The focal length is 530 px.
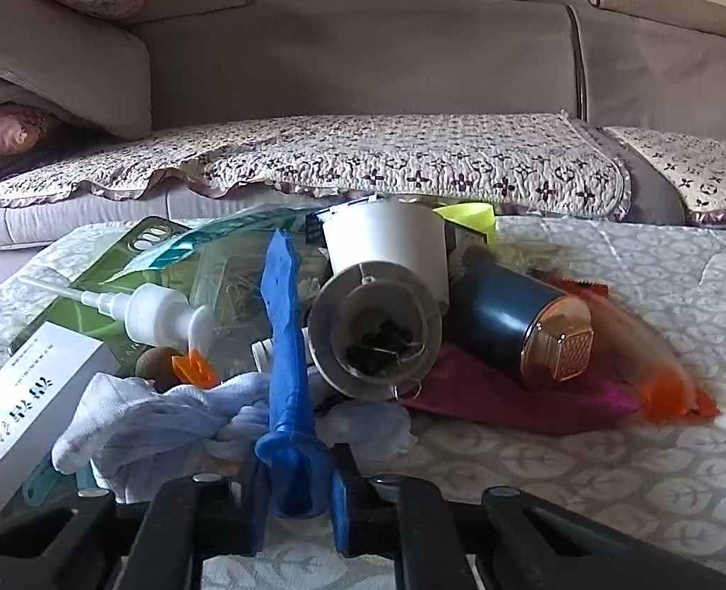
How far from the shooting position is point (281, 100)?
1068 mm

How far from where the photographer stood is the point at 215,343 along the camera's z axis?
6.96 inches

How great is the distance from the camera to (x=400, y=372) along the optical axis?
0.513ft

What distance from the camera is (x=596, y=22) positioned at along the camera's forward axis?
979 mm

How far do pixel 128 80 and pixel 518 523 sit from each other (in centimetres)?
110.3

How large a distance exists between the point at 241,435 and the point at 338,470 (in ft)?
0.124

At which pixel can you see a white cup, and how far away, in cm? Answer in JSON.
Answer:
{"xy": [387, 244], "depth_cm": 17.6}

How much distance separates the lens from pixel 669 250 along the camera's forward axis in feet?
0.936

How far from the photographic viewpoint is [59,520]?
72 mm

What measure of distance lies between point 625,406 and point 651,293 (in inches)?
4.53

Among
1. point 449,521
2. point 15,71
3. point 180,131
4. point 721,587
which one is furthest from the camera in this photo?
point 180,131

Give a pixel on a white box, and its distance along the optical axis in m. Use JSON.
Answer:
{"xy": [30, 407], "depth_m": 0.131}

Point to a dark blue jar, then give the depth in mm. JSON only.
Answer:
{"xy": [517, 315], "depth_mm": 163}

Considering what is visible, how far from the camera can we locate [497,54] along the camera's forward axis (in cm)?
101.2

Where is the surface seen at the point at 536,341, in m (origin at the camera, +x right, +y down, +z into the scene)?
(0.054, 0.014, 0.157)

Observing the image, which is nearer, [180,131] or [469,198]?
[469,198]

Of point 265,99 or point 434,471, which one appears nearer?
point 434,471

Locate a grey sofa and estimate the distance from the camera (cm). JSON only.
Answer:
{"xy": [354, 61], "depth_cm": 104.0}

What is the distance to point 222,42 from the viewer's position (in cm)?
103.1

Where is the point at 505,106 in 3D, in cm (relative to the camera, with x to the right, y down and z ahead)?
(30.8, -40.0, 104.4)

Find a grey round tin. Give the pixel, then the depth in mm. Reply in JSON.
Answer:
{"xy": [376, 335], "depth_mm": 159}

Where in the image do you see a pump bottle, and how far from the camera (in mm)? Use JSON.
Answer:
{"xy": [157, 311], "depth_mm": 172}

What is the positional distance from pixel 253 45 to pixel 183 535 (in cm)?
114.1
